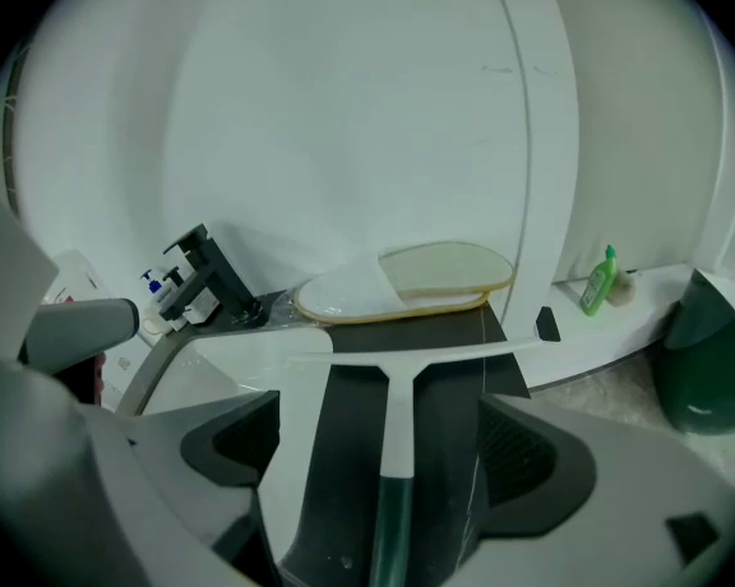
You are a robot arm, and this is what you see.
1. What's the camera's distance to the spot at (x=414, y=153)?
approximately 20.0 centimetres
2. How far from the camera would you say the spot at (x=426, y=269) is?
approximately 23.4 centimetres
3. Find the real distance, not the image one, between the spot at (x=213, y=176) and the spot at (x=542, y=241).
approximately 53.1 centimetres
